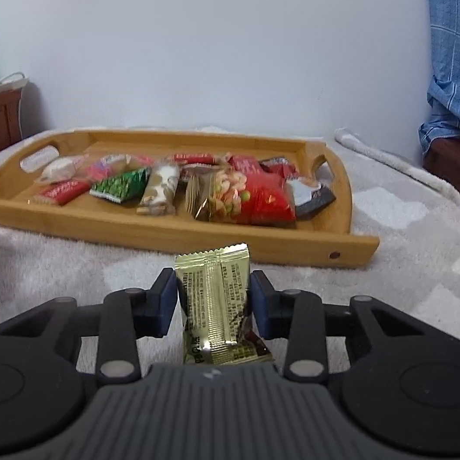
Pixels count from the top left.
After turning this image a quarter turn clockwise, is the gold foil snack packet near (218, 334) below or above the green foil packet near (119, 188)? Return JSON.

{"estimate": "below"}

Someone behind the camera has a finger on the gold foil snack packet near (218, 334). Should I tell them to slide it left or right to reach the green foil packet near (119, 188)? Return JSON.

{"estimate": "left"}

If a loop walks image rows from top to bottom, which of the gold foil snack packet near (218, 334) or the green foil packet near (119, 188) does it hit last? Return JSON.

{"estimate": "the gold foil snack packet"}

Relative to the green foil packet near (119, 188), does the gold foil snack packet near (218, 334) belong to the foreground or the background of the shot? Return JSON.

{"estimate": "the foreground"}

